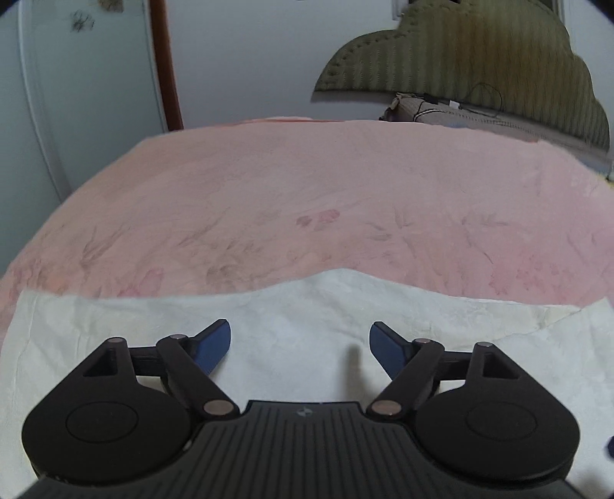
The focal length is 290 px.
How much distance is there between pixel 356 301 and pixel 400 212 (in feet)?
0.506

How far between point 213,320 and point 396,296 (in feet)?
0.408

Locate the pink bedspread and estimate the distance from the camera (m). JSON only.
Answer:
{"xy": [307, 200], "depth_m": 0.324}

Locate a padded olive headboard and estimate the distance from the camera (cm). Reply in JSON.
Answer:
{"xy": [479, 66], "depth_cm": 96.2}

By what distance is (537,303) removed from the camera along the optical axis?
19.3cm

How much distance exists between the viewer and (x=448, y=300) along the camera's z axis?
7.31 inches

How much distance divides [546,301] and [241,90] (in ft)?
4.657

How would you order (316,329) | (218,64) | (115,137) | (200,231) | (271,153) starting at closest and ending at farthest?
(316,329), (200,231), (271,153), (115,137), (218,64)

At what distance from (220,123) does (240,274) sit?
133.5 cm

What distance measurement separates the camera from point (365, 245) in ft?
0.857

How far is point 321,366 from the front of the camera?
0.538ft

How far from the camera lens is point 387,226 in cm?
28.2

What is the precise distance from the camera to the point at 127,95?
34.98 inches

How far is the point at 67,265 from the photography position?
248 millimetres

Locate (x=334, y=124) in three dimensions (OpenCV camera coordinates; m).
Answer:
(0.067, -0.292, 0.564)

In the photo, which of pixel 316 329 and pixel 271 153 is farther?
pixel 271 153

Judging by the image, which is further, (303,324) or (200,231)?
(200,231)

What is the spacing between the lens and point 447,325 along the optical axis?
0.563 ft

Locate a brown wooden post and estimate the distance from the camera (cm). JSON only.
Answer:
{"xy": [164, 60], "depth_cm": 103.5}

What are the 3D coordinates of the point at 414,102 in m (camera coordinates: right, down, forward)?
(0.464, -0.660, 1.002)

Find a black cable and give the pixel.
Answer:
(418, 116)
